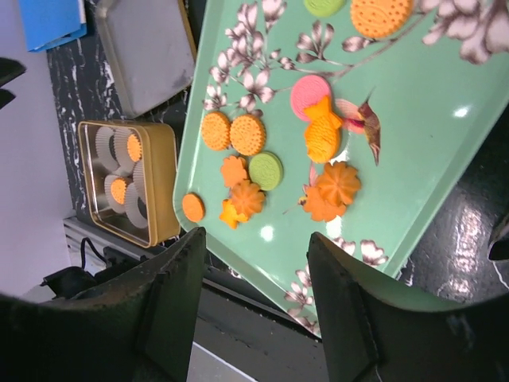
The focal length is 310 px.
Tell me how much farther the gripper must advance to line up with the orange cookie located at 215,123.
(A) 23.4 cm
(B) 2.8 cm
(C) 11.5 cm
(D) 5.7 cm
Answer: A
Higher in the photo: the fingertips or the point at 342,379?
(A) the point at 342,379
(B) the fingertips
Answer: B
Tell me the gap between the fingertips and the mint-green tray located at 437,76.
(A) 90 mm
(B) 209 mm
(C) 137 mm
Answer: B
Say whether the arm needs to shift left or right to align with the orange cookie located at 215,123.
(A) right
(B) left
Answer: B
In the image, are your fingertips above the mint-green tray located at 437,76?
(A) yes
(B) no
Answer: B
